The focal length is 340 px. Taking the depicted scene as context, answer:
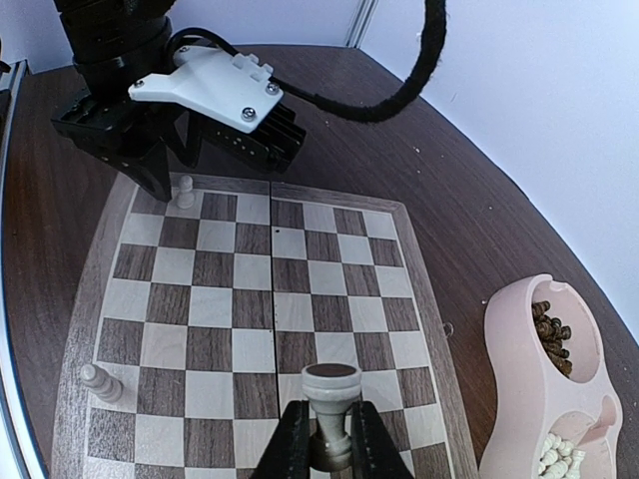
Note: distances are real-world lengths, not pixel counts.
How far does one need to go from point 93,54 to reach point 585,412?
17.73 inches

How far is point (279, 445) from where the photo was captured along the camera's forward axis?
68 mm

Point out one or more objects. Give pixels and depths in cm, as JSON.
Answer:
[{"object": "dark figures", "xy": [551, 329], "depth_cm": 30.1}]

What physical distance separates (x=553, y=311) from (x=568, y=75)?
0.393m

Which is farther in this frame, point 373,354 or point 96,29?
point 373,354

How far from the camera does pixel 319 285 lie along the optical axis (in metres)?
0.257

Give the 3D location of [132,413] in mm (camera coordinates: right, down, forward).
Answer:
(-113, 105, 159)

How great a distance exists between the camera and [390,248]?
0.305 m

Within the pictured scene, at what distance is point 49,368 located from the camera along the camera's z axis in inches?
6.72

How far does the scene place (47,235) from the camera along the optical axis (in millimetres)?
228

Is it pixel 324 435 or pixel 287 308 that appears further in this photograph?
pixel 287 308

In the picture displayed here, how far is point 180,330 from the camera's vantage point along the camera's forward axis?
202 mm

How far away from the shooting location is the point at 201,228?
0.842ft

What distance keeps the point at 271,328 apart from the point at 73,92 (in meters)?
0.420

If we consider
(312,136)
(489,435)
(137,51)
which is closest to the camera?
(137,51)

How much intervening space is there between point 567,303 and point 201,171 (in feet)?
1.432

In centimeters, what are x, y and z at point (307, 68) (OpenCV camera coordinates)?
(-3.1, -30.2, 55.8)

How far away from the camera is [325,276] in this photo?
0.869 ft
